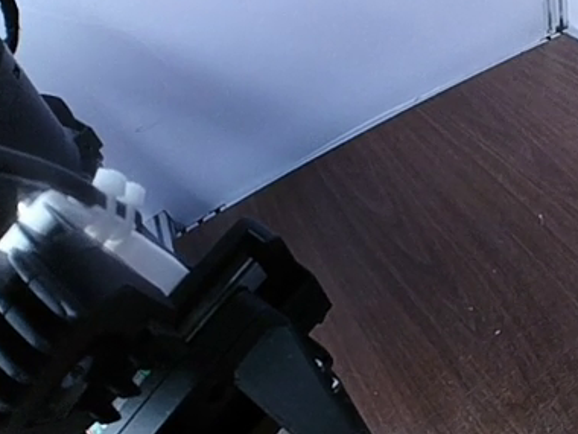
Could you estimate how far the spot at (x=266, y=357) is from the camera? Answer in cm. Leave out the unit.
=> 12.8
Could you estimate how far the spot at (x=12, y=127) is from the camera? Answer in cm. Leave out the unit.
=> 14.3
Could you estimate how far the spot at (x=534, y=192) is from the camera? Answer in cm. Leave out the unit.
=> 55.2
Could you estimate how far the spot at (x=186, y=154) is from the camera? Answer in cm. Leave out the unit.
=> 72.0
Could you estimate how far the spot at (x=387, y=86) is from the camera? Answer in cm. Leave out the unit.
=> 76.3
